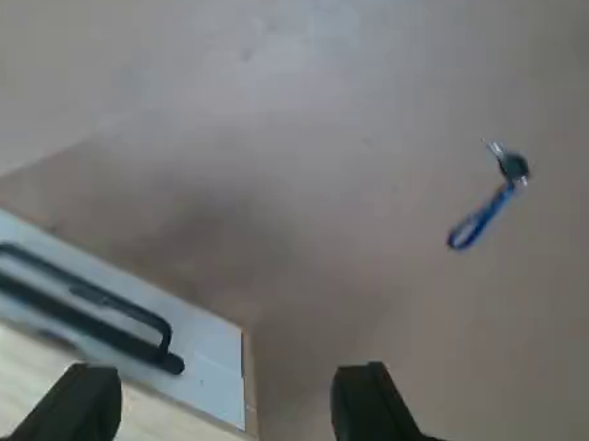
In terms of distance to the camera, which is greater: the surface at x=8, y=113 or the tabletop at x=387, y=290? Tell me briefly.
It's the tabletop at x=387, y=290.
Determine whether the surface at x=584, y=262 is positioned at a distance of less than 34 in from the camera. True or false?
true
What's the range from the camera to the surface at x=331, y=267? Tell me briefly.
Roughly 23.1 in from the viewpoint.
